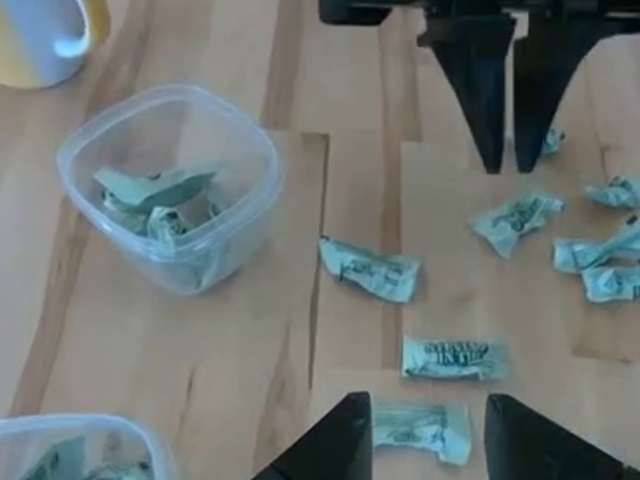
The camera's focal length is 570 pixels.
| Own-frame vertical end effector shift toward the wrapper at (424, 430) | Down. |
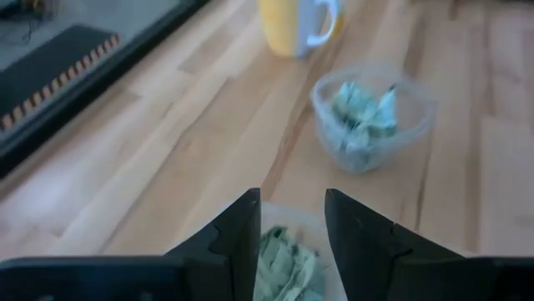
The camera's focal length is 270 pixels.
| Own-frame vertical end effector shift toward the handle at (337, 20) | Up. |
